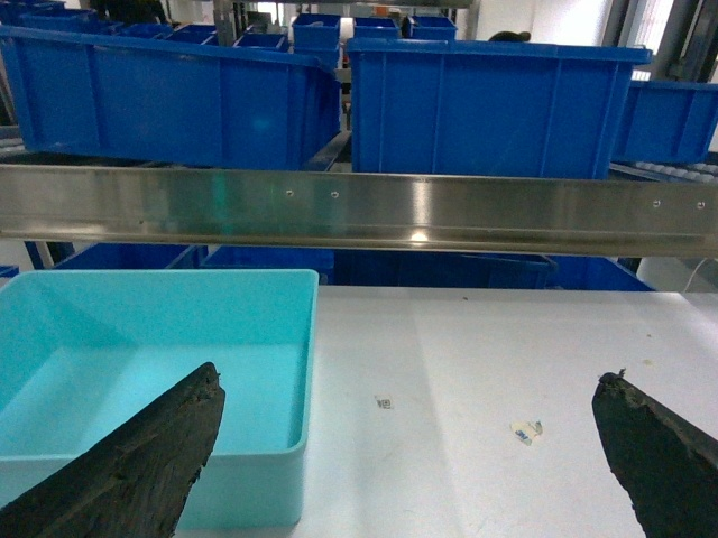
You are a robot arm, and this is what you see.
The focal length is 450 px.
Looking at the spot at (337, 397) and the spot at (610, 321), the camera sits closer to the spot at (337, 397).
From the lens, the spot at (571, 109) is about 53.3 cm away.
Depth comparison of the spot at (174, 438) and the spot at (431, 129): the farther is the spot at (431, 129).
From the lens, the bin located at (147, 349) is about 52.1 cm away.
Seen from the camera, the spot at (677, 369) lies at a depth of 55.2 cm.
